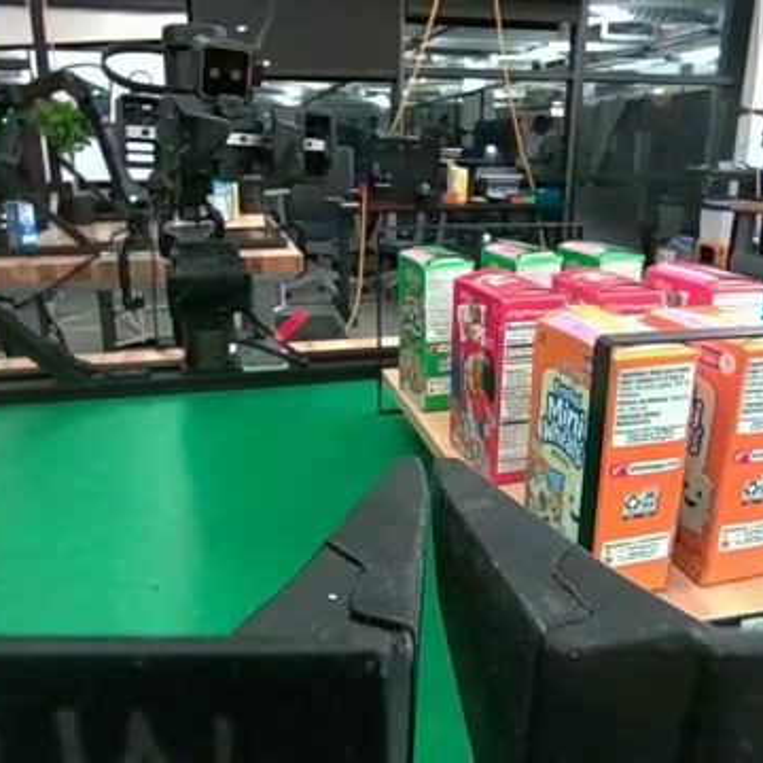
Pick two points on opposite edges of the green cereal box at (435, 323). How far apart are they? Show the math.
Physical size ≈ 12.9 cm
Endpoints: (435, 246), (435, 410)
Size in the image = 410 − 246 = 164 px
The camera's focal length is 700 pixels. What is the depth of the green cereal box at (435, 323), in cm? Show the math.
Distance from the camera = focal length × physical size / size in the image = 700 × 12.9 / 164 = 55.1 cm
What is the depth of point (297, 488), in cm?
51.6
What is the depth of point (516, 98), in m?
4.733
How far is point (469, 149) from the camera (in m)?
4.849
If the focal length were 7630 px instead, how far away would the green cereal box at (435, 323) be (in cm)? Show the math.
Distance from the camera = focal length × physical size / size in the image = 7630 × 12.9 / 164 = 600.2 cm
